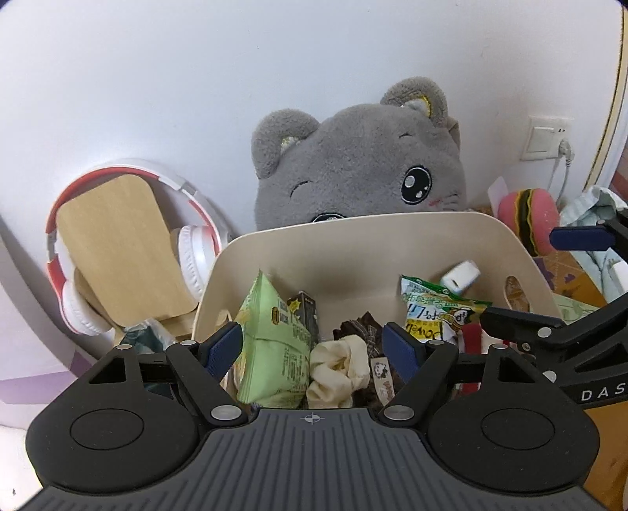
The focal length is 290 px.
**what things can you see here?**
there's a grey plush toy, a beige bin with snack packets in it, white and red headphones, a wooden board, a burger-shaped toy, a wall socket and a black gripper.

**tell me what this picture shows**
a black gripper is reaching toward a beige bin of snack packets and odds and ends, with a grey plush animal peeking out from behind it against a white wall.

**If you stretched a string from the point at (114, 247) straight to the wall socket at (548, 137), how long would it be, in cm?**
64.4cm

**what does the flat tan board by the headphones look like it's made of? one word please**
wood

**Give the depth of the beige bin at (353, 236) relative to the camera. Report lengths in cm.**
28.2cm

**Which one is closer up, the point at (114, 247) or the wall socket at (548, 137)?**
the point at (114, 247)

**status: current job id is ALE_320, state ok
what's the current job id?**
the current job id is ALE_320.

